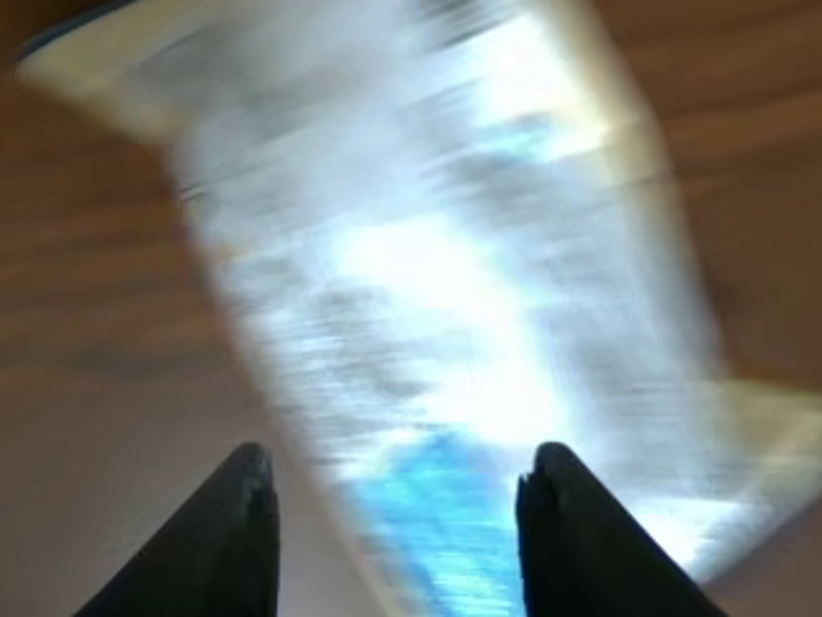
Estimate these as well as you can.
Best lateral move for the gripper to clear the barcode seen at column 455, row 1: left.
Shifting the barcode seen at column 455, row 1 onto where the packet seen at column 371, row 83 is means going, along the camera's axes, 0.02 m to the left, 0.02 m down and 0.00 m back.
